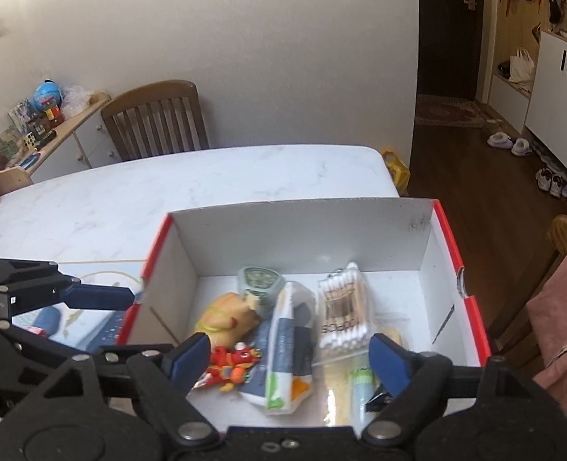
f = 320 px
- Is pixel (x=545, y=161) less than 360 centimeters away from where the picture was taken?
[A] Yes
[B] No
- A
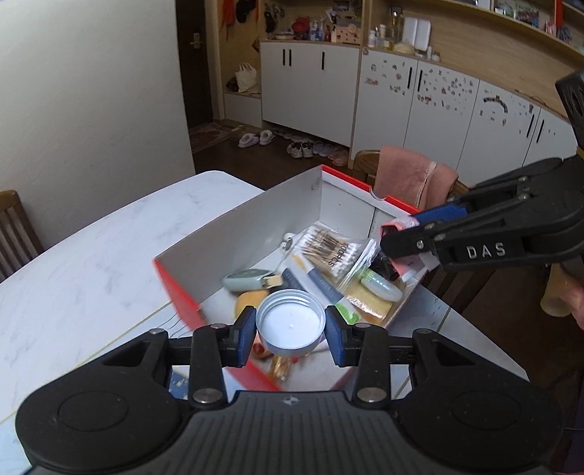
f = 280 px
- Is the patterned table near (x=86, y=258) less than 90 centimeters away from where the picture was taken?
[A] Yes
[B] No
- A
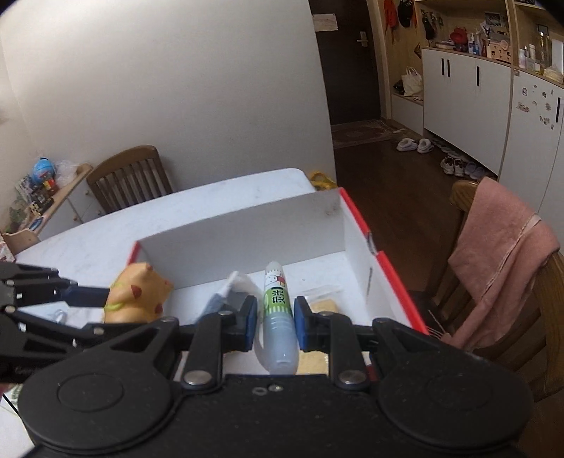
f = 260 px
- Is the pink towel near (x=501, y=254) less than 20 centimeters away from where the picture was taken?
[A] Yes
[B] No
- B
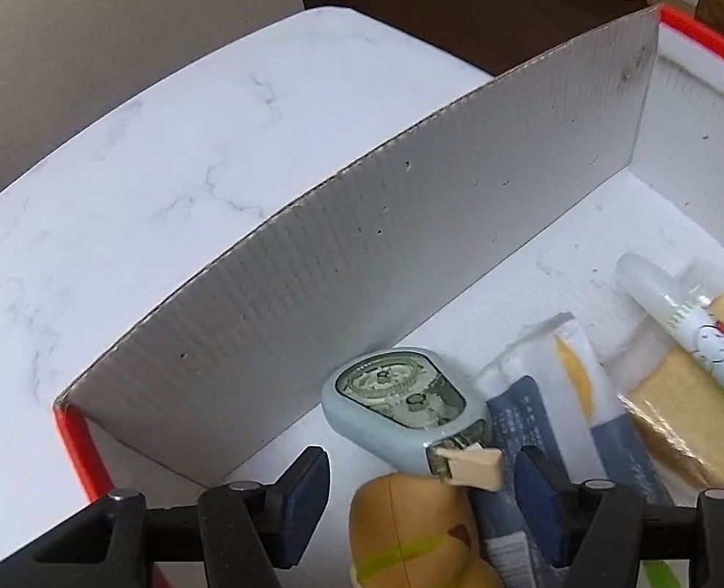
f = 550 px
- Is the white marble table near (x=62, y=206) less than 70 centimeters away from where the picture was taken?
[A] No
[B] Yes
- B
